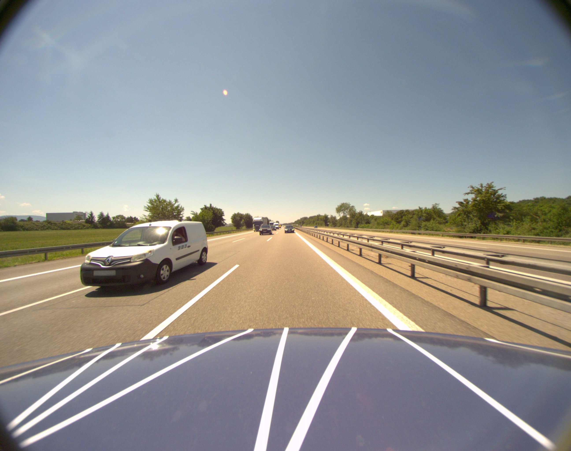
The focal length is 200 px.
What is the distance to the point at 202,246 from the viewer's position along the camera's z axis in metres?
8.04

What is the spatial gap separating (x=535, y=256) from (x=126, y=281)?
62.4ft

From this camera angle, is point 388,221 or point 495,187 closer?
point 495,187

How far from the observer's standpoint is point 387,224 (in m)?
53.6

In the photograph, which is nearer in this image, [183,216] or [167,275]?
[167,275]

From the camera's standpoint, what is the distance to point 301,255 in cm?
1048

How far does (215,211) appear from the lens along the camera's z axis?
168 ft

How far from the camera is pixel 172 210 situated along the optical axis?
30.9 m

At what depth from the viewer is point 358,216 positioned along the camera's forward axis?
7017 cm

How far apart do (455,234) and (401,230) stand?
1812 centimetres

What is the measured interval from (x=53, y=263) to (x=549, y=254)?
2883cm

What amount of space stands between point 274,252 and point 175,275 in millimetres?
6407

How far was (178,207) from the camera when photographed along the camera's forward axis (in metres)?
31.1

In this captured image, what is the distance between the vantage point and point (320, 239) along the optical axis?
66.8 ft

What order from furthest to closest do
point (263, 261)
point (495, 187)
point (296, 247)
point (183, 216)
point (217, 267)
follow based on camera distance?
point (183, 216), point (495, 187), point (296, 247), point (263, 261), point (217, 267)

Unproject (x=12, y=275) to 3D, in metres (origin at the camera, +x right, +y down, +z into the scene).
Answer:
(-10.98, 1.92, 8.02)

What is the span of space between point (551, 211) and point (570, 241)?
691 cm

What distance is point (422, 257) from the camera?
10.1 meters

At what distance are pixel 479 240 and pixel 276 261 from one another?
26.6 metres

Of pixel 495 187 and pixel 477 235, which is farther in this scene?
pixel 495 187

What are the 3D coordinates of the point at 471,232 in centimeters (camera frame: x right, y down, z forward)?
(2441, 61, 2643)

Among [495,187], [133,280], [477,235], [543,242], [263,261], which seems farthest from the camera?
[495,187]

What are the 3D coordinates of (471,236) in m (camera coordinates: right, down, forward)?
(22.47, 1.03, 24.42)
